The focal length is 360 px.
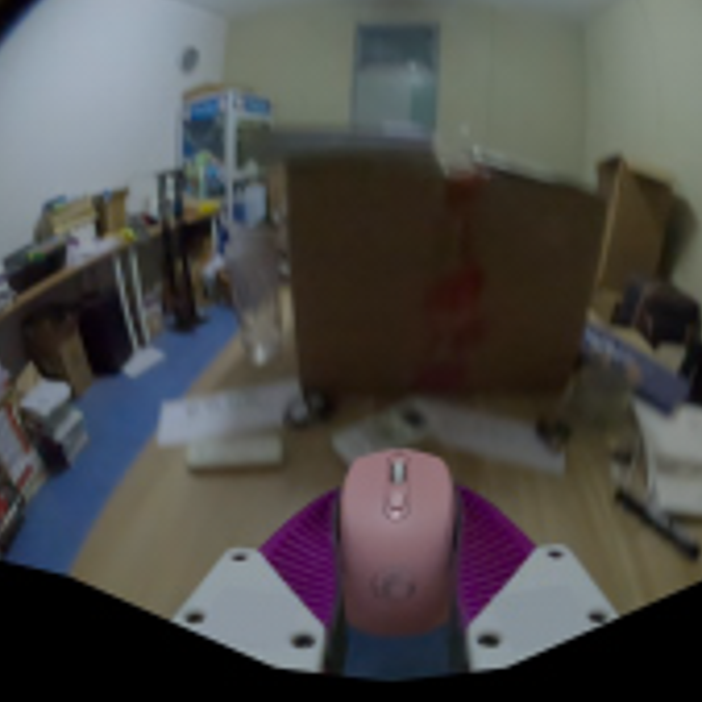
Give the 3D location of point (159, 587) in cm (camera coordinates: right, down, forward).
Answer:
(-18.8, 21.9, 24.7)

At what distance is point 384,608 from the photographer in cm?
11.7

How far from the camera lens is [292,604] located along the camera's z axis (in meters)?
0.074

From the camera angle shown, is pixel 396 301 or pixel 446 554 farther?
pixel 396 301

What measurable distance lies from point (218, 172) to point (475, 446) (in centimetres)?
337.9

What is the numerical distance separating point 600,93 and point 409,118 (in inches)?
78.09

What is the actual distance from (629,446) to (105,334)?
7.842ft

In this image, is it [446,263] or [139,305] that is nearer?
[446,263]

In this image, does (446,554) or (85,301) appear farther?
(85,301)

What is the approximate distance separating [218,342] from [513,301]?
2.154 m

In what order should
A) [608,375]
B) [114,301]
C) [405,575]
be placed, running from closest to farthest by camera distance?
[405,575] < [608,375] < [114,301]

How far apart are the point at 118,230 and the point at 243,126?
166.0 centimetres

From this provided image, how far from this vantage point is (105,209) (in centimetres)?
189.0

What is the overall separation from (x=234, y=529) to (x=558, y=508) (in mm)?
340

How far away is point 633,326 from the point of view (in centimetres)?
140.6

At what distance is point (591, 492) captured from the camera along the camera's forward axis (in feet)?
1.077

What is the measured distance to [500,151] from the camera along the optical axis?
3.012 meters

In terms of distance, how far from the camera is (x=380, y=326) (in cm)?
45.7

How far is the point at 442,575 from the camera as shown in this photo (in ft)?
0.389

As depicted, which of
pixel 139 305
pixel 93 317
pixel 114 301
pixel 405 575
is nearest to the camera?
pixel 405 575

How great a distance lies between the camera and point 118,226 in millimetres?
2032

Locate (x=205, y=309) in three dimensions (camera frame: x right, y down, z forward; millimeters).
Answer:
(-1202, -338, 2813)

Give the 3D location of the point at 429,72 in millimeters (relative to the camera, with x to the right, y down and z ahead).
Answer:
(696, -2801, 2779)
